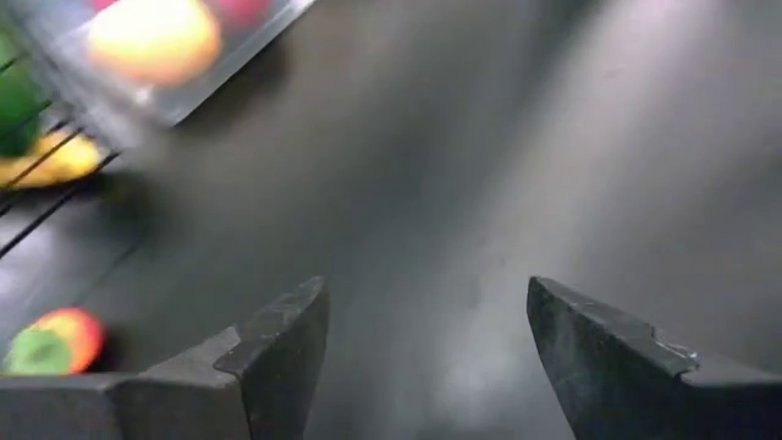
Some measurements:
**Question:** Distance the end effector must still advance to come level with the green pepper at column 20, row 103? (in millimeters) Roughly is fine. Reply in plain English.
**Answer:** Along the gripper's pointing direction, the green pepper at column 20, row 103 lies ahead of the fingertips by 104mm.

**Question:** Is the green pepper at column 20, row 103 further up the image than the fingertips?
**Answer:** Yes.

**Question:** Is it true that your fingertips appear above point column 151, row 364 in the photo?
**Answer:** Yes.

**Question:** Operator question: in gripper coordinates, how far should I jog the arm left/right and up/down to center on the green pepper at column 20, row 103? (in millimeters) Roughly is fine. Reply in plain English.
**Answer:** To center the green pepper at column 20, row 103 on the tool axis, the gripper moves 195mm to the left and 45mm up.

